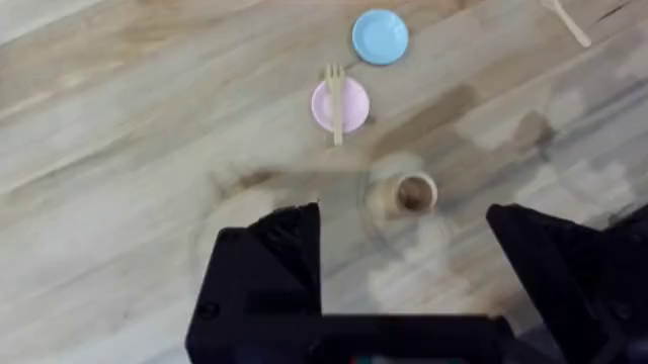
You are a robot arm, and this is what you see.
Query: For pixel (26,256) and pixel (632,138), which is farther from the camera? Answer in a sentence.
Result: That's pixel (632,138).
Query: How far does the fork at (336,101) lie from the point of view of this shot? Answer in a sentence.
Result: The camera is 19.6 inches from the fork at (336,101).
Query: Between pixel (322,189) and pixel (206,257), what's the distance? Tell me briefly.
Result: Best guess: 7.0 inches.
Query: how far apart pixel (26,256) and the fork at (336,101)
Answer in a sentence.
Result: The distance is about 17.4 inches.
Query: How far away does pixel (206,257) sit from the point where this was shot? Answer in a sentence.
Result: It's roughly 19.0 inches from the lens.
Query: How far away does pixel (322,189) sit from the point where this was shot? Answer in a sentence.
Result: That's 19.7 inches.
